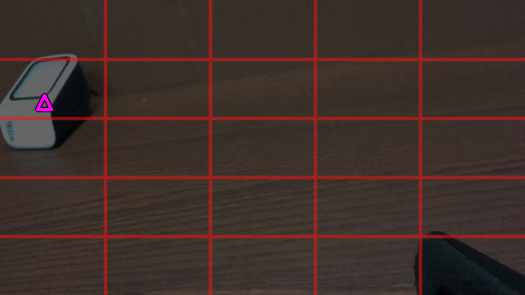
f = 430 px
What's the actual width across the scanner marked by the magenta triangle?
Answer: 14.4 cm
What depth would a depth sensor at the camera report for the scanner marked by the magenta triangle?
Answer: 55.5 cm
